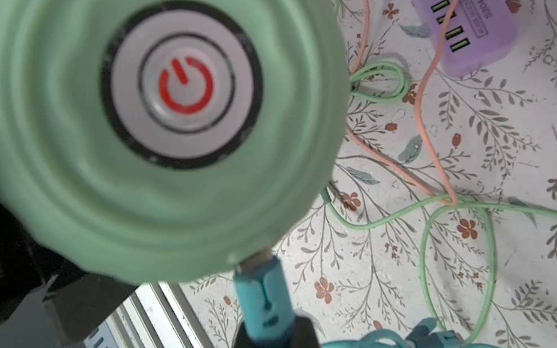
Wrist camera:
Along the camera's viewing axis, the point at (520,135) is 27.8 centimeters out.
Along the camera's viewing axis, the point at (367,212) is 32.1 centimeters out.
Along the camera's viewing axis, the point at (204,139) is 7.5 centimeters out.
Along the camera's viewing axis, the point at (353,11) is 32.2 centimeters out.
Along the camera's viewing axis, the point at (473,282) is 29.4 centimeters out.
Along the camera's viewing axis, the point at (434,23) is 26.9 centimeters out.
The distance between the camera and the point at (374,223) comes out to 30.9 centimeters.
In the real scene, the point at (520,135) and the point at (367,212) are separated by 12.5 centimeters, point to point.
